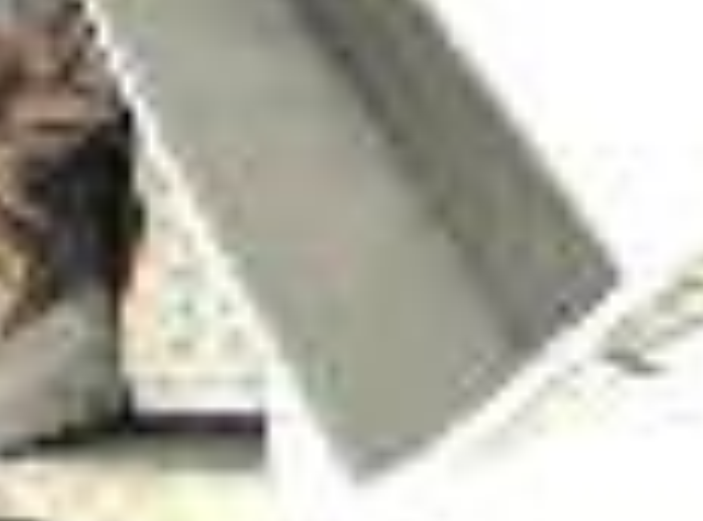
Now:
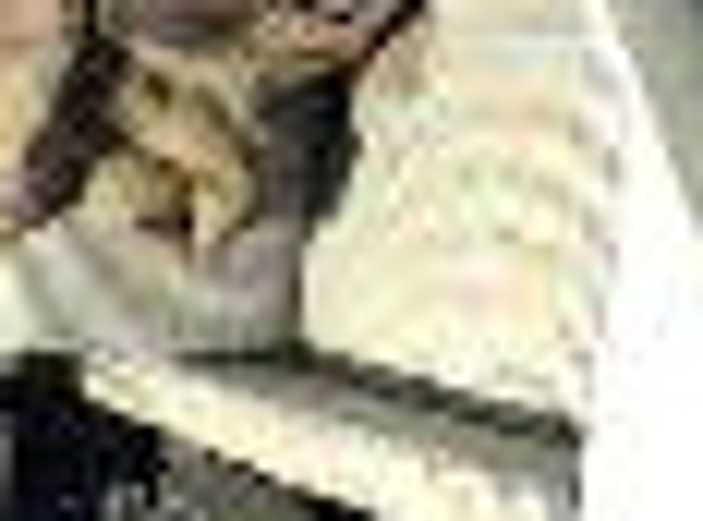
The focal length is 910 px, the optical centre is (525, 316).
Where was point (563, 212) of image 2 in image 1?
hidden
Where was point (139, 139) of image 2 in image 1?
out of view
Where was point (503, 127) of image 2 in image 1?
hidden
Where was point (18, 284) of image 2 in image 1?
out of view
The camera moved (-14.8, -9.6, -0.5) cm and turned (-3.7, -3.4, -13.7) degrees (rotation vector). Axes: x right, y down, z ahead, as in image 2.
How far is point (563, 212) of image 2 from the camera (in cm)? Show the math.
In image 1: hidden, so can't triangulate
Depth: about 89.9 cm
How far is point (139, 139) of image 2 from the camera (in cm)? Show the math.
In image 1: out of view, so can't triangulate
Depth: about 88.4 cm
